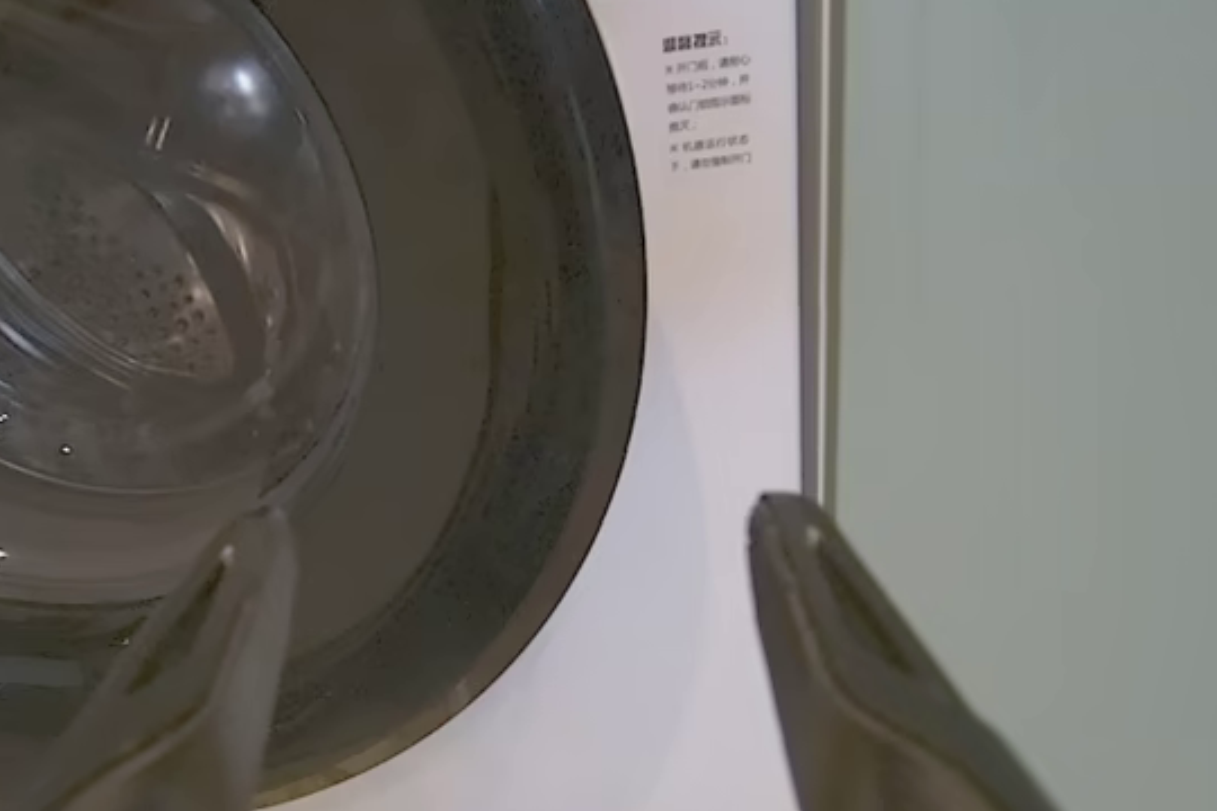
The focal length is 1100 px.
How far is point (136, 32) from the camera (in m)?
0.38
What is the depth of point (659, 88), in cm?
36.5
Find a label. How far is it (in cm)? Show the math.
Location: (704, 66)
Edges: (706, 30), (711, 172)
Apparent span = sqrt((711 - 706)^2 + (172 - 30)^2) = 142 px
Physical span: about 4.7 cm
Distance from the camera = focal length * physical span / apparent span = 1100 * 4.7 / 142 = 36.4 cm
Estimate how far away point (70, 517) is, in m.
0.48
